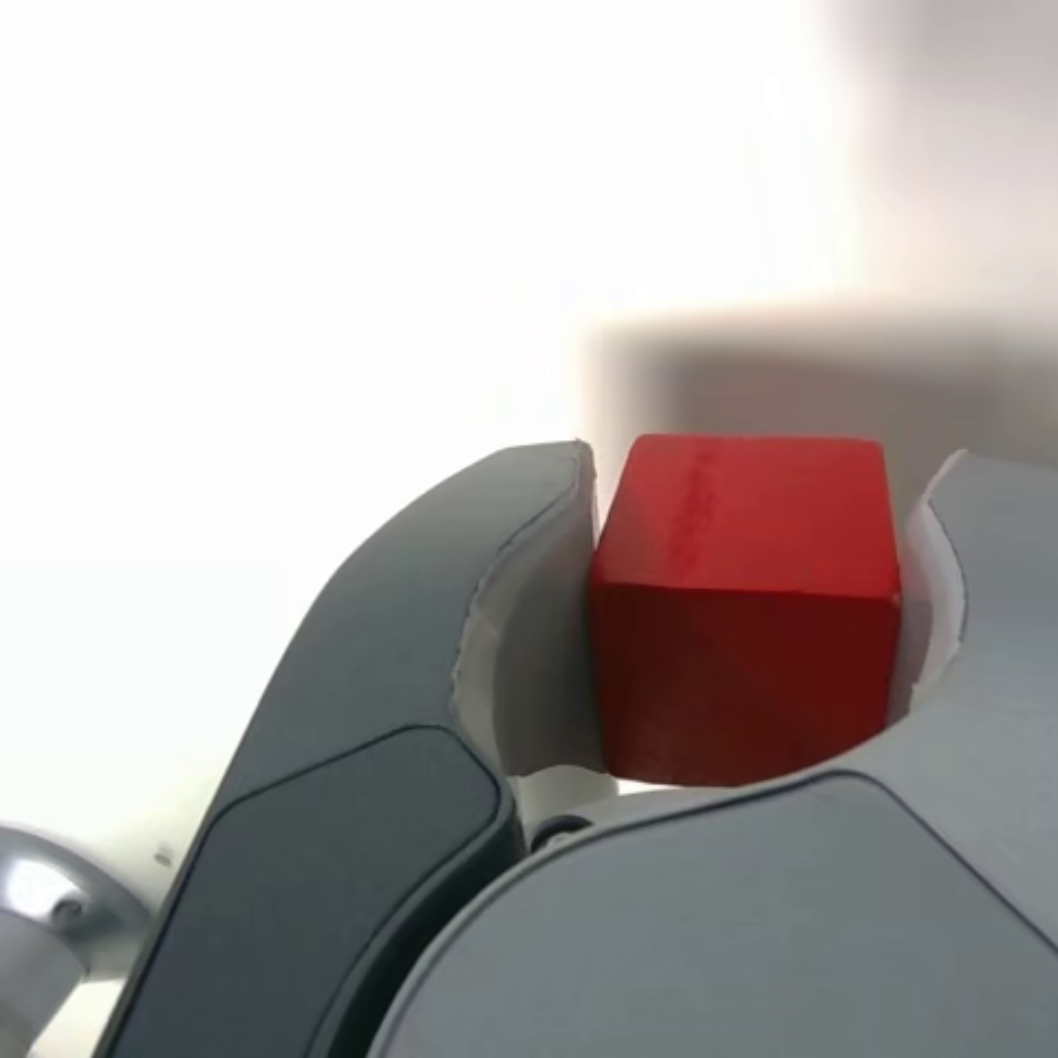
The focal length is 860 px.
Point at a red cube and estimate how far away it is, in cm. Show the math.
Position in the image: (765, 651)
Endpoints: (589, 609), (898, 609)
Span in pixels = 898 − 589 = 309 px
Physical span ≈ 3.7 cm
Depth = focal length × physical span / span in pixels = 860 × 3.7 / 309 = 10.3 cm
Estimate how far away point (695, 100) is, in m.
0.143
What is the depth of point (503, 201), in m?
0.161
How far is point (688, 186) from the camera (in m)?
0.151
